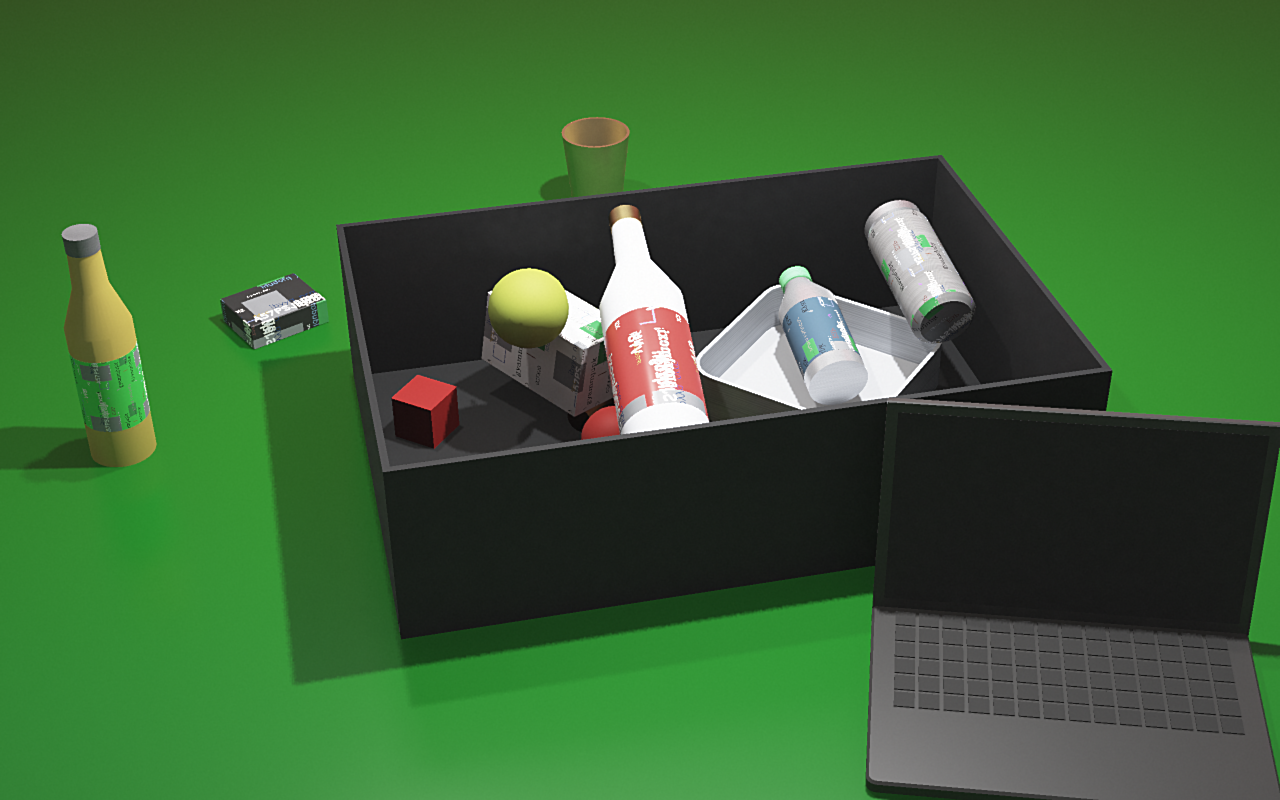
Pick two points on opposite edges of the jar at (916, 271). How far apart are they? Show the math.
True size ≈ 6.1 cm
Edges: (890, 287), (947, 255)
Apparent size = √((947 - 890)² + (287 - 255)²) = 65 px
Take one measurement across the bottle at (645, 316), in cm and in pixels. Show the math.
True size ≈ 7.4 cm
Edges: (601, 324), (685, 310)
Apparent size = √((685 - 601)² + (324 - 310)²) = 85 px
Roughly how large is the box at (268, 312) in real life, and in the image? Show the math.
True size ≈ 9.6 cm
Edges: (229, 326), (319, 295)
Apparent size = √((319 - 229)² + (326 - 295)²) = 95 px
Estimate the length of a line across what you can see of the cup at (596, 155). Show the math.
True size ≈ 6.6 cm
Edges: (566, 159), (626, 152)
Apparent size = √((626 - 566)² + (159 - 152)²) = 60 px
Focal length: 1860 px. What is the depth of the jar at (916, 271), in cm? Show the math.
Depth = focal length · true size / apparent size = 1860 · 6.1 / 65 = 174.6 cm
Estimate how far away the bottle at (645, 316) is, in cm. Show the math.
Depth = focal length · true size / apparent size = 1860 · 7.4 / 85 = 161.9 cm
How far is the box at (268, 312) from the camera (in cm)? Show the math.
Depth = focal length · true size / apparent size = 1860 · 9.6 / 95 = 188.0 cm
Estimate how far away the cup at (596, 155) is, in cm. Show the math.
Depth = focal length · true size / apparent size = 1860 · 6.6 / 60 = 204.6 cm
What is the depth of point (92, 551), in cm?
161.9
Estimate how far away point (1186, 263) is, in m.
2.008
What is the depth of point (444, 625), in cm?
152.3
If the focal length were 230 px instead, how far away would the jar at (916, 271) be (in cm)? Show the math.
Depth = focal length · true size / apparent size = 230 · 6.1 / 65 = 21.6 cm
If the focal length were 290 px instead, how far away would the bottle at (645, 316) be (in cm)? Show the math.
Depth = focal length · true size / apparent size = 290 · 7.4 / 85 = 25.2 cm
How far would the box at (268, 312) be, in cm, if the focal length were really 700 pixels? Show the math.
Depth = focal length · true size / apparent size = 700 · 9.6 / 95 = 70.7 cm
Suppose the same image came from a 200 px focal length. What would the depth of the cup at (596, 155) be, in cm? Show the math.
Depth = focal length · true size / apparent size = 200 · 6.6 / 60 = 22.0 cm
